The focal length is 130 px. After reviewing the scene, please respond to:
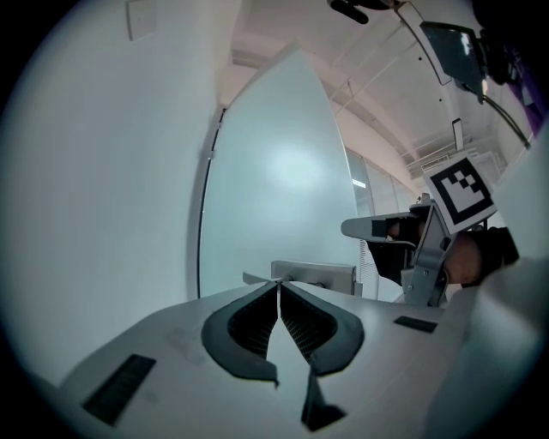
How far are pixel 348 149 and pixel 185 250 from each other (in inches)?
86.55

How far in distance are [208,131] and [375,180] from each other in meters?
2.29

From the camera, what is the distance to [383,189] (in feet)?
5.90

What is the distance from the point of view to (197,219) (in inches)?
31.47

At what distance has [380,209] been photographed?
1640mm

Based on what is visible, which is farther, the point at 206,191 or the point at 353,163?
the point at 353,163

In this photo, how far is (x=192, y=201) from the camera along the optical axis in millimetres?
785

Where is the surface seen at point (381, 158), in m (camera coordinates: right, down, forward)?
(1.997, -1.162, 1.957)

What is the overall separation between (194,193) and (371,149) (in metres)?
2.74

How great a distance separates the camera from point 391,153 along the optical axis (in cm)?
228.5

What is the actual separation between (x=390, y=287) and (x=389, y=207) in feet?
4.25

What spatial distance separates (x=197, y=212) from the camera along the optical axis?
80.4cm

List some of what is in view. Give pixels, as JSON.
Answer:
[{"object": "door", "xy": [275, 189]}]

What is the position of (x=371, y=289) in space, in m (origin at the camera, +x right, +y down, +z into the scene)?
(1.213, 0.906, 1.320)

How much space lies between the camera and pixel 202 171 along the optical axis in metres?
0.85

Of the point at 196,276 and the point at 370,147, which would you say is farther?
the point at 370,147

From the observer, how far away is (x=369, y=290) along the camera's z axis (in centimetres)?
130.0
